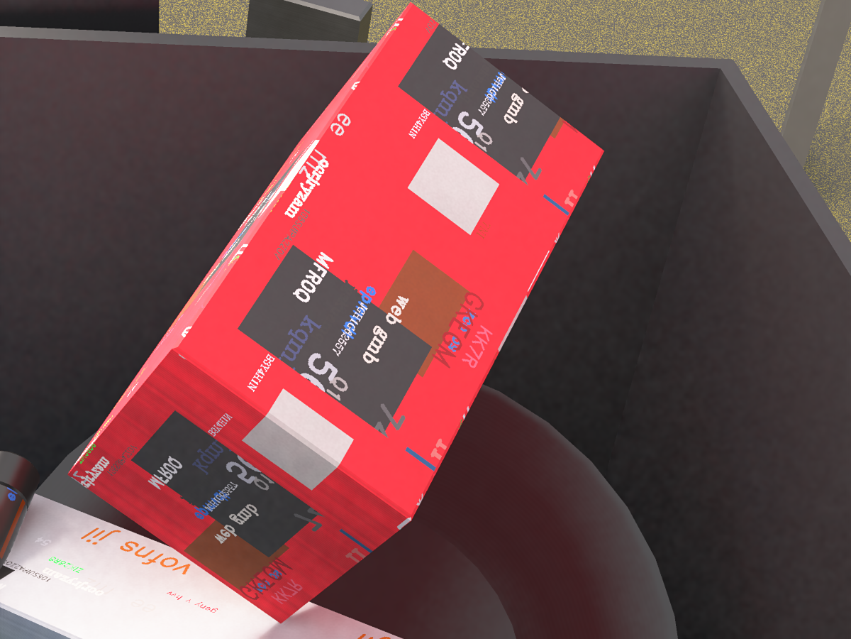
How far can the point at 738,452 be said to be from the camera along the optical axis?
568 mm

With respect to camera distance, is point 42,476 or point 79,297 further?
point 42,476

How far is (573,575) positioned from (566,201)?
0.424 ft

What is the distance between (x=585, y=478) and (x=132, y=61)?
7.24 inches

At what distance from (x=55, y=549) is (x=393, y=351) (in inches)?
4.95

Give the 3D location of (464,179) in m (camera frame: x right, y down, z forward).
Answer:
(0.010, -0.035, 0.460)

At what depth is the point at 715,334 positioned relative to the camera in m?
0.586

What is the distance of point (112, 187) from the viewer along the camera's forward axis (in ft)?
1.860

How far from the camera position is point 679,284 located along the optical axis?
2.019 ft

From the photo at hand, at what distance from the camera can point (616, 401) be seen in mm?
663

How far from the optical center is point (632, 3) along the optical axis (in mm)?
3293

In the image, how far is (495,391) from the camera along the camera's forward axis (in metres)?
0.566

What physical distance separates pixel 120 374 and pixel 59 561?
0.444ft

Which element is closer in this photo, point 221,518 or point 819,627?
point 221,518

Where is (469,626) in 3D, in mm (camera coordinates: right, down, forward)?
(13, 92, 547)

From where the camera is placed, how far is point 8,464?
19.54 inches

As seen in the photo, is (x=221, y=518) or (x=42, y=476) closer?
(x=221, y=518)
